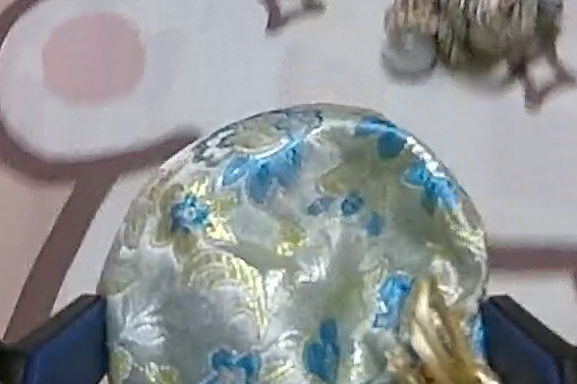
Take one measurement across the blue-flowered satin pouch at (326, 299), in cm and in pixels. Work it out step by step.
Real size ≈ 6.9 cm
Endpoints: (102, 277), (478, 315)
Size in the image = √((478 − 102)² + (315 − 277)²) = 378 px
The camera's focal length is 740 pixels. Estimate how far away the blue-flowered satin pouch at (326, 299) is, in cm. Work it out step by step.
Depth = focal length × real size ÷ size in the image = 740 × 6.9 ÷ 378 = 13.5 cm
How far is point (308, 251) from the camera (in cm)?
13.1
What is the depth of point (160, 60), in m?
0.267
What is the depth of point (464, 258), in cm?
12.9
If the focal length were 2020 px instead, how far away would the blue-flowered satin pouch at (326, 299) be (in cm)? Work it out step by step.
Depth = focal length × real size ÷ size in the image = 2020 × 6.9 ÷ 378 = 36.9 cm
